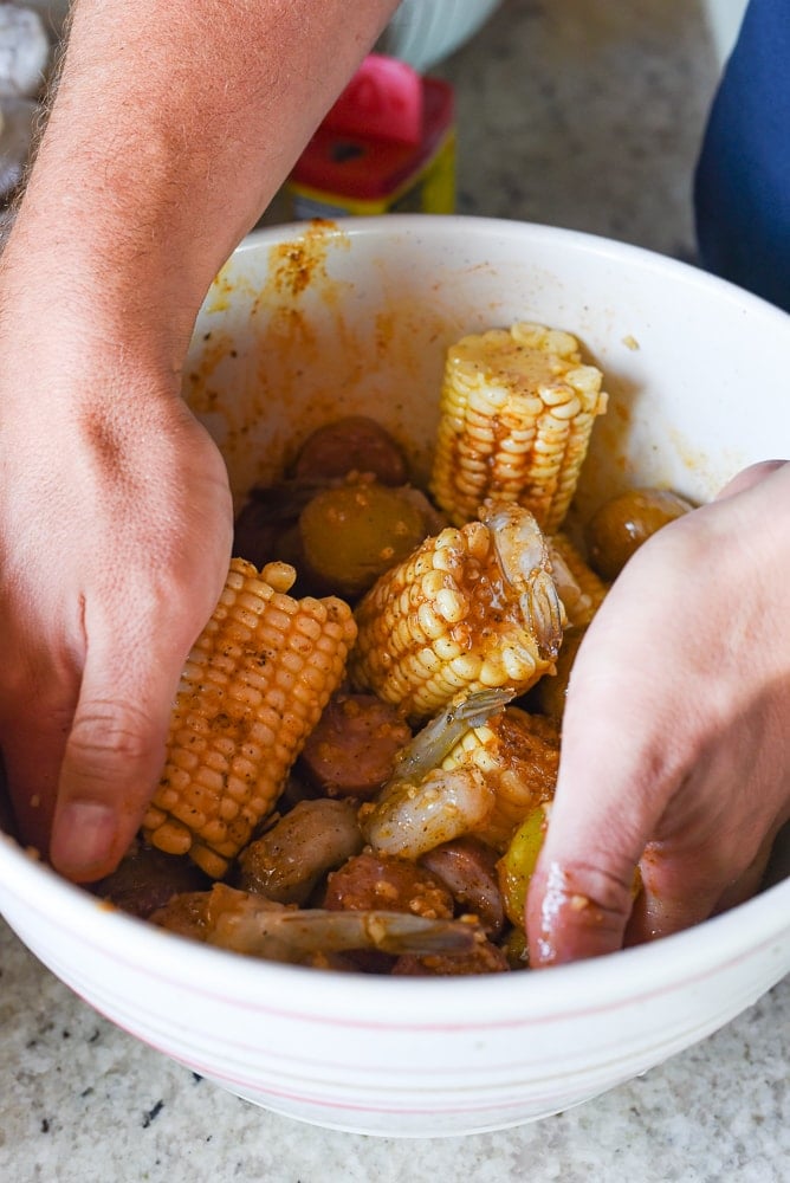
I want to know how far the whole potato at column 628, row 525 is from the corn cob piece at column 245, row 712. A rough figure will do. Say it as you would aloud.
sixteen centimetres
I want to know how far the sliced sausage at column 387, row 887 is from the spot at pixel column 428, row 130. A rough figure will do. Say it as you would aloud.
thirty-eight centimetres
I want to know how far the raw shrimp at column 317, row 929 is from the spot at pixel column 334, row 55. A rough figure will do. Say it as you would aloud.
twenty-eight centimetres
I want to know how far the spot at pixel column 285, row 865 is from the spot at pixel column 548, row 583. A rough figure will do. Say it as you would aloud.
twelve centimetres
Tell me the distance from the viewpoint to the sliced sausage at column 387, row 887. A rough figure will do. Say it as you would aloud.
fifty centimetres
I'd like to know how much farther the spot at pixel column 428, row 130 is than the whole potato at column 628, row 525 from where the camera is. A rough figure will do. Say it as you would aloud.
fifteen centimetres
